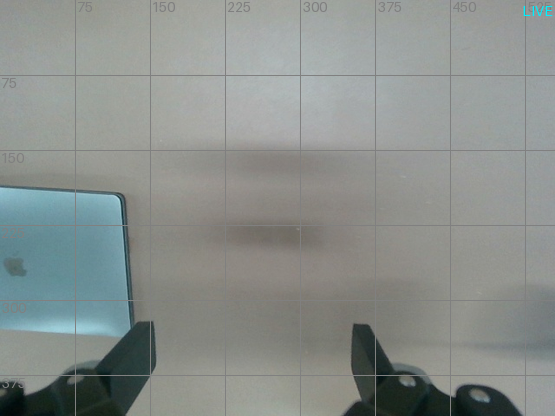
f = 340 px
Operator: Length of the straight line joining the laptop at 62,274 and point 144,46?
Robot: 32.2 cm
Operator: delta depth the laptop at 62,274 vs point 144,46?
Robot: 7.2 cm
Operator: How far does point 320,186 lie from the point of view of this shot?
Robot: 42.6 cm
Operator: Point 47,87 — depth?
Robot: 40.2 cm
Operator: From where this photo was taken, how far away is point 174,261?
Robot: 45.9 cm
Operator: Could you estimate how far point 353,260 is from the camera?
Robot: 45.2 cm
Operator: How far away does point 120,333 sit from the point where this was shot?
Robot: 48.1 cm
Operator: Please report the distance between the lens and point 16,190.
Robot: 43.0 cm
